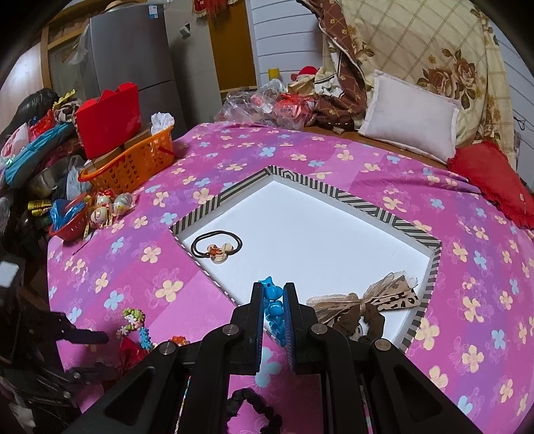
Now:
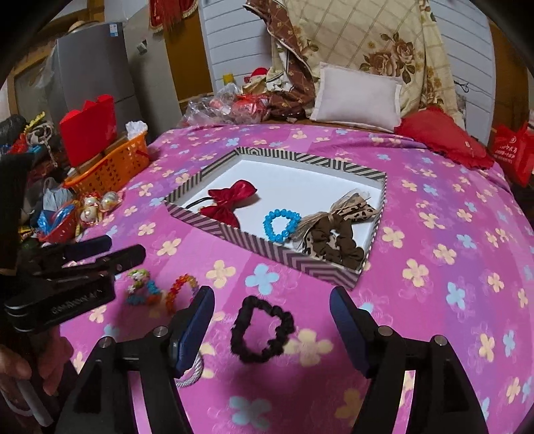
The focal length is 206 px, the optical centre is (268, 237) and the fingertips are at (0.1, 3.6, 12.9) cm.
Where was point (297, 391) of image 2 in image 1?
out of view
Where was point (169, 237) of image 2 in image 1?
[171, 276]
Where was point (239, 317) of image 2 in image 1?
[227, 407]
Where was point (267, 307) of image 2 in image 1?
[258, 404]
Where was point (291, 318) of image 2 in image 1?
[280, 422]
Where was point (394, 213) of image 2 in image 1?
[437, 296]
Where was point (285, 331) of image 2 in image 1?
[271, 432]
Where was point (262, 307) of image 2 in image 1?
[253, 403]
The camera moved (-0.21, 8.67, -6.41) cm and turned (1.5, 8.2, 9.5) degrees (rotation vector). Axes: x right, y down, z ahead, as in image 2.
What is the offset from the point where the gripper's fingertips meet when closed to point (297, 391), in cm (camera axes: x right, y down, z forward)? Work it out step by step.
Same point in image 1: out of view, so can't triangulate
Depth by eye: about 14.4 cm
Right of the camera: about 2.5 cm
Down from the camera: about 13.7 cm
From the fingertips = (right, down, depth) - fingertips = (2.5, 13.7, 14.4) - (0.1, 3.6, 12.9) = (2.4, 10.1, 1.5) cm
Would the fingertips close on that exact spot? no
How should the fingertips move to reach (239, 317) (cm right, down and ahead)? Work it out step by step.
Same point in image 1: (227, 407)
Lens distortion: too large to triangulate
Depth by eye: about 19.5 cm
Right of the camera: about -3.0 cm
Down from the camera: about 8.1 cm
From the fingertips = (right, down, depth) - fingertips = (-3.0, 8.1, 19.5) - (0.1, 3.6, 12.9) = (-3.1, 4.5, 6.6) cm
Would the fingertips close on that exact spot? no
